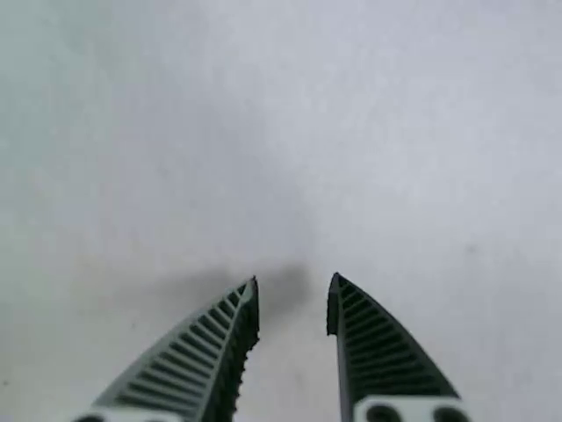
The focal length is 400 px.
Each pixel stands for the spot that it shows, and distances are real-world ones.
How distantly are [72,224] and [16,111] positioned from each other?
1.56 inches

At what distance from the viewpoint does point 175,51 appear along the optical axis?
0.134 meters

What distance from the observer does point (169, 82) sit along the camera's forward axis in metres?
0.134

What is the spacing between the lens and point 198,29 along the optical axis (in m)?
0.136

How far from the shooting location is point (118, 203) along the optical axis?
0.430 feet

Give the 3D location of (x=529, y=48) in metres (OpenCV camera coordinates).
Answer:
(0.099, -0.065, 0.157)

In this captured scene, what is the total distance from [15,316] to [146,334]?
0.040 m

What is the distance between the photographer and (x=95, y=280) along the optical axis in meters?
0.130

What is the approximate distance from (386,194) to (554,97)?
7.9 cm

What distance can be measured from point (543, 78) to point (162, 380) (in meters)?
0.172

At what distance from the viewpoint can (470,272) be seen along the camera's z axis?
0.506 ft

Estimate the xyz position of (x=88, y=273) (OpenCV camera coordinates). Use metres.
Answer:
(-0.062, 0.020, 0.129)

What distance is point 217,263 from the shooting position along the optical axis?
0.137 meters

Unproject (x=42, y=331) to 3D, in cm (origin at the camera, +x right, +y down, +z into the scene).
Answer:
(-7.6, 3.8, 12.7)

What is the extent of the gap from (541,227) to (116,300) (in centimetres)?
16.3

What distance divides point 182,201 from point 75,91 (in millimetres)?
49

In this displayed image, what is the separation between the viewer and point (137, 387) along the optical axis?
0.085m

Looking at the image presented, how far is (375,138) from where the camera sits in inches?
5.69
